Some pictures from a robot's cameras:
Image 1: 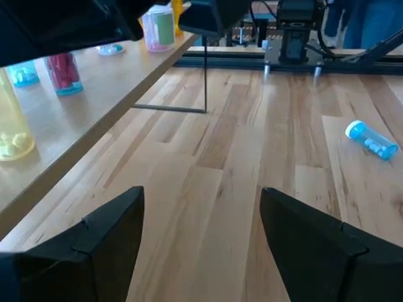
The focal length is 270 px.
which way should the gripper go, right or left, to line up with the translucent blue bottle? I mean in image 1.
Right.
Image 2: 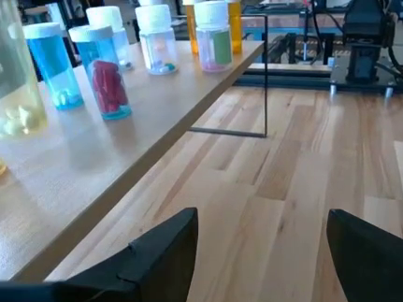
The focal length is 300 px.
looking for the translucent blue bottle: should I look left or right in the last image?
Left.
